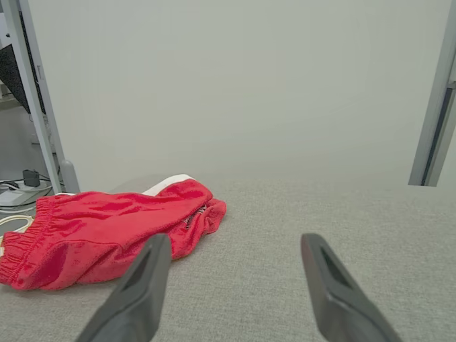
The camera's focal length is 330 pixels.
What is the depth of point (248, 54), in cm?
74.4
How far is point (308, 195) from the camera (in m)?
0.444
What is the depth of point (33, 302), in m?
0.276
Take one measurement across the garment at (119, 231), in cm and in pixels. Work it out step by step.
Actual size ≈ 21.9 cm
Edge pixels: (2, 252), (226, 212)
Size in pixels = √((226 - 2)² + (252 - 212)²) = 228 px
